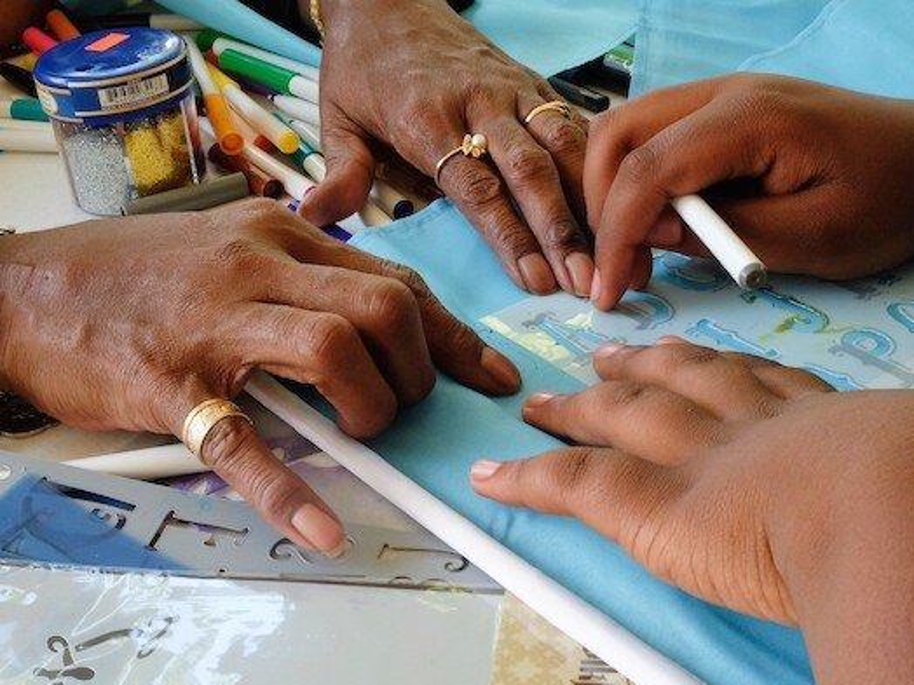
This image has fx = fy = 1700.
The physical width of the glitter jar at (122,115) comes out to 7.0 cm.
Relative to the camera, the blue jar lid sits at a depth of 81.3 cm.
The distance between the lens and the glitter jar at (122,115) is 83.3 cm.
In camera coordinates, the white pencil rod at (566,609) has a depth of 62.5 cm.
The overall length of the blue jar lid works out to 7.3 cm.
